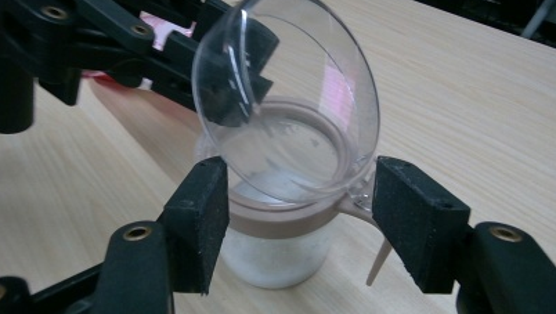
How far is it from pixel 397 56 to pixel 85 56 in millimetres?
354

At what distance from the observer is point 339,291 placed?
0.626 ft

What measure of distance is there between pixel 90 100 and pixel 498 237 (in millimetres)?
349

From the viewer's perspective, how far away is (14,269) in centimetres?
19.4

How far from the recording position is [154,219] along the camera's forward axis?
0.220 meters

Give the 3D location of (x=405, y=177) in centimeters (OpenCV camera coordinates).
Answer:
(3.6, 0.6, 8.4)

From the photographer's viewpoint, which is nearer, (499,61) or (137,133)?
(137,133)

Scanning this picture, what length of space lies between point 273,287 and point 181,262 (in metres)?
0.131

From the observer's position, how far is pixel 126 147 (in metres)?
0.266

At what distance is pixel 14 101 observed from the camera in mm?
160

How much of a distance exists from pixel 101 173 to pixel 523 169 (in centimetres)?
35.9

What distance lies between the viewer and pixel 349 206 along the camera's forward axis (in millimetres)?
138

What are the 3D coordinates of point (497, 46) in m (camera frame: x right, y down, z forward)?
(0.287, -0.145, 0.394)

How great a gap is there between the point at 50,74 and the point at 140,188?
140 mm

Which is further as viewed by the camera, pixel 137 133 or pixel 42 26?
pixel 137 133

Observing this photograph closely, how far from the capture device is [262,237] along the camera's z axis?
150 mm

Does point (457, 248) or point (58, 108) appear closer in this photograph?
point (457, 248)

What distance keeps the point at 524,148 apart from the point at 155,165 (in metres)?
0.332

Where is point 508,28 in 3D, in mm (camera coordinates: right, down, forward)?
(1255, -701, 1641)

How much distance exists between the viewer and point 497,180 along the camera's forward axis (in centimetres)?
25.2

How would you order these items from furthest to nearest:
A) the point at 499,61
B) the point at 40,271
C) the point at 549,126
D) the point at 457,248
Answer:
the point at 499,61 → the point at 549,126 → the point at 40,271 → the point at 457,248

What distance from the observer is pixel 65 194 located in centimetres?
23.2

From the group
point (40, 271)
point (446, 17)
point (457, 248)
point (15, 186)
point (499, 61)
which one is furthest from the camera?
point (446, 17)
